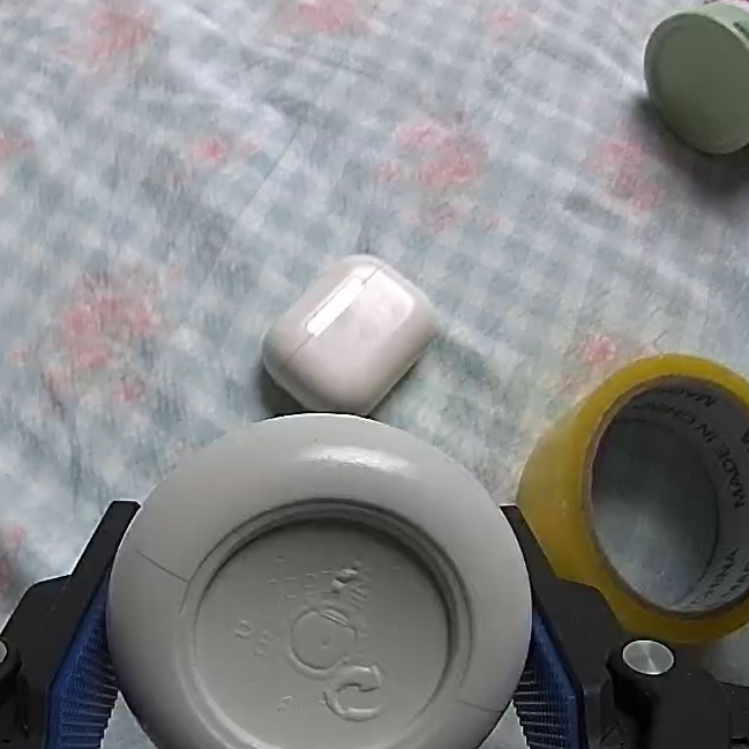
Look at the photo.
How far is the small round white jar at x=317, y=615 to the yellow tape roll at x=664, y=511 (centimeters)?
20.1 cm

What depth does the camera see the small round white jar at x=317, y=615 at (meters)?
0.079 m

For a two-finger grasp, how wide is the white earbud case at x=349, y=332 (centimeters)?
5.6 cm

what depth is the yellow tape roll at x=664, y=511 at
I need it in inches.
9.1 in

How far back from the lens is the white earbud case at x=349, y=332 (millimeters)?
234 mm

